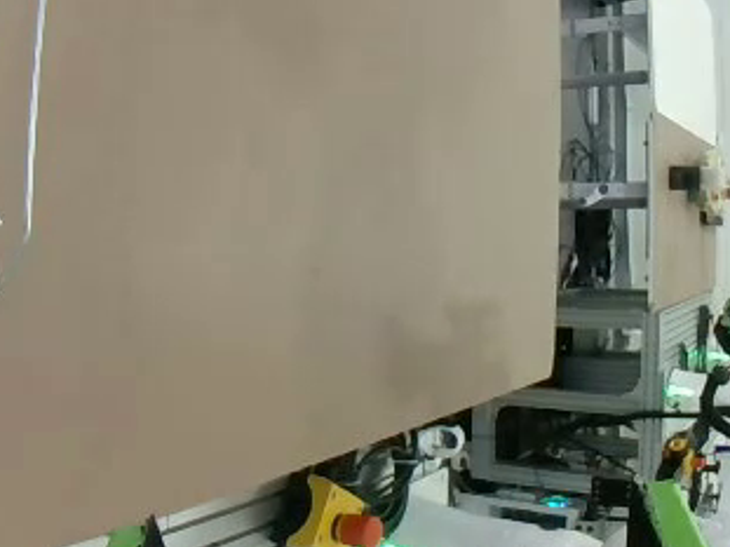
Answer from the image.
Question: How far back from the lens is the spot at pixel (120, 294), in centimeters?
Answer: Looks like 51.2 cm.

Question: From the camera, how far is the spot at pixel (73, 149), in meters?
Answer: The camera is 0.476 m from the spot at pixel (73, 149).

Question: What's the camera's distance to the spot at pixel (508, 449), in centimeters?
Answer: Close to 326.9 cm.

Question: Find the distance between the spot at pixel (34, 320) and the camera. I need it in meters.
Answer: It's 0.456 m away.

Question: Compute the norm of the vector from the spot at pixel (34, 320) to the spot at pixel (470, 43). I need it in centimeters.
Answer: 62.8 cm

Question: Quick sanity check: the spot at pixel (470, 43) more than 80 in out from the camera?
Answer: nope

